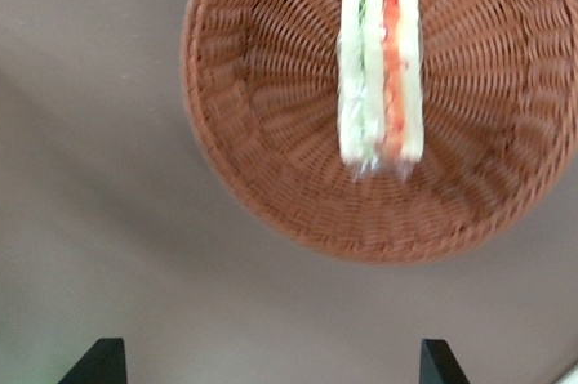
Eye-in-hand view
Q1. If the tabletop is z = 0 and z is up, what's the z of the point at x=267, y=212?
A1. approximately 54 mm

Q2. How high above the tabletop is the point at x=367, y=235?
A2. approximately 41 mm

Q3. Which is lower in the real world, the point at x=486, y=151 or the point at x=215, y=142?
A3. the point at x=486, y=151

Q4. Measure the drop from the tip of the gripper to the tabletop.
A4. approximately 288 mm

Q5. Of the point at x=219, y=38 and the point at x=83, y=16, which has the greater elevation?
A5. the point at x=219, y=38

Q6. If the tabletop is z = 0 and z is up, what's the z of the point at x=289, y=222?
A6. approximately 50 mm

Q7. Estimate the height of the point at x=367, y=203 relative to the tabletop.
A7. approximately 18 mm

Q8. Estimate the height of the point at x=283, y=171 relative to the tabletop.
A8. approximately 22 mm

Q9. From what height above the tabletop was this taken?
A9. approximately 414 mm

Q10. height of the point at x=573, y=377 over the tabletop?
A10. approximately 0 mm

